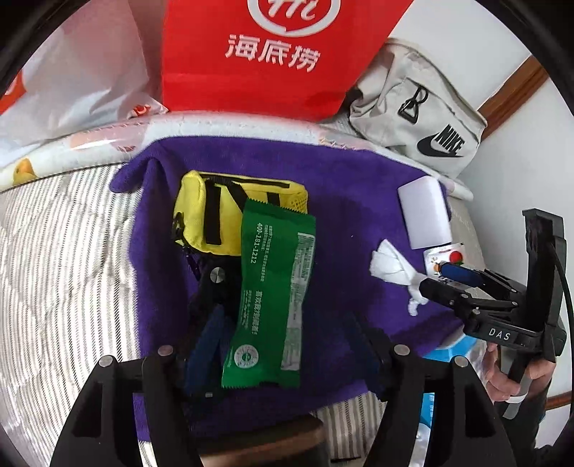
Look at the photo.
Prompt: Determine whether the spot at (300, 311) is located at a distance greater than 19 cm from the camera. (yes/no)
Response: no

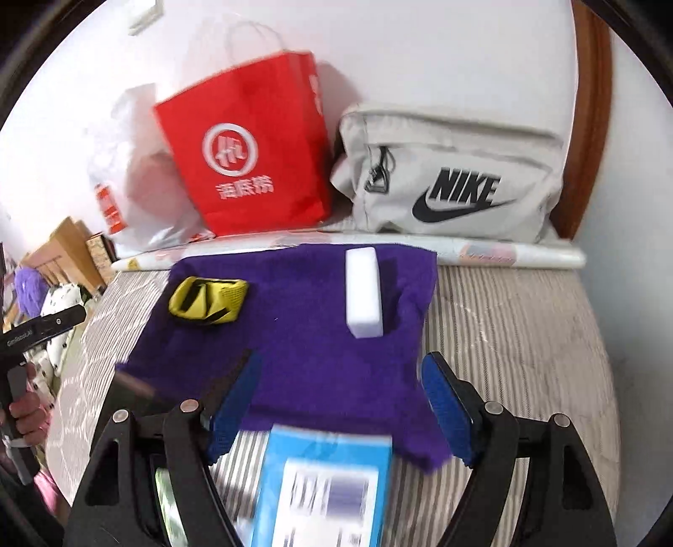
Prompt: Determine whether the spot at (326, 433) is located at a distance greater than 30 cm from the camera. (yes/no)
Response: no

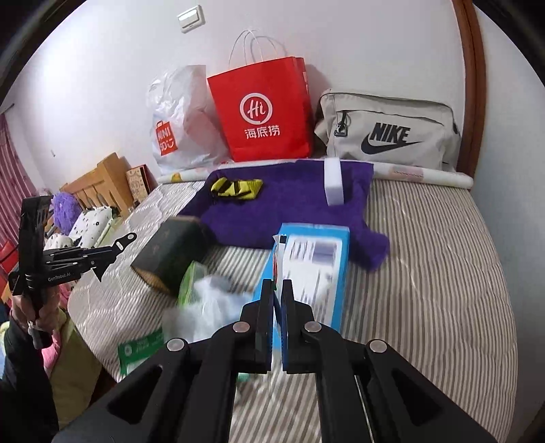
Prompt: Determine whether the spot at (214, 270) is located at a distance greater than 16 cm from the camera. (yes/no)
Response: yes

